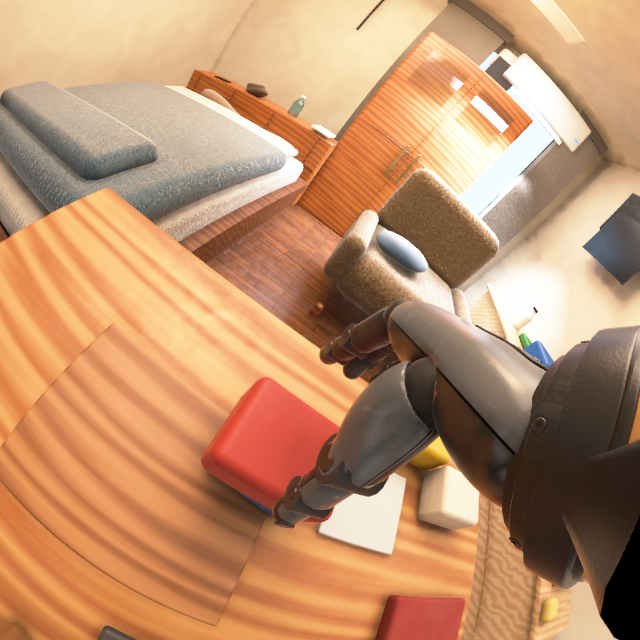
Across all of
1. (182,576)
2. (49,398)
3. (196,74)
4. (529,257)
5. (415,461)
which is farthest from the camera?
(529,257)

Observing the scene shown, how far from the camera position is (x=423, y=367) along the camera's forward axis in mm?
83

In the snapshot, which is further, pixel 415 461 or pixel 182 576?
pixel 415 461

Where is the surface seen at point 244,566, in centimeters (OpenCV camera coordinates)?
(-7.9, 25.8, 20.6)

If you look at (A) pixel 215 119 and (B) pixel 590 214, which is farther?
(B) pixel 590 214

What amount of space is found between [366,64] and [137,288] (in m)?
3.48

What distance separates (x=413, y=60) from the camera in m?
1.46

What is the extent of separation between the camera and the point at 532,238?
8.758ft

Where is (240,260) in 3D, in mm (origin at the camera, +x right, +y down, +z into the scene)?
(-501, -375, 1694)

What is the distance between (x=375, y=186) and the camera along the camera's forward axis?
2.25 meters

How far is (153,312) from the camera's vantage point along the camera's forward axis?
12.77 inches

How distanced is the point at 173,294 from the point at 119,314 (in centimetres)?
8.5

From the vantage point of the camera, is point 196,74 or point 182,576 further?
point 196,74

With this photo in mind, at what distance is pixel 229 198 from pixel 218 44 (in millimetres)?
3229

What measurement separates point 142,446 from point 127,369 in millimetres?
89

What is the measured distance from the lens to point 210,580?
0.18 metres

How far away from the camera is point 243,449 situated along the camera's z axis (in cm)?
18.0

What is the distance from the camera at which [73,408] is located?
0.659ft

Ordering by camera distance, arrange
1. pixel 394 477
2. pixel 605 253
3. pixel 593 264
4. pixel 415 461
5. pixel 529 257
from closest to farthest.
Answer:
pixel 394 477
pixel 415 461
pixel 605 253
pixel 593 264
pixel 529 257

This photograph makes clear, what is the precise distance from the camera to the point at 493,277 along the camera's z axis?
10.051 ft

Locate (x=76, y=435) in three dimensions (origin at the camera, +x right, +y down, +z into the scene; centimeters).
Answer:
(-24.4, 11.6, 18.9)

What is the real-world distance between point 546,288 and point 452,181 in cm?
139.2

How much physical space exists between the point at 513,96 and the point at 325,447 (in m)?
3.61
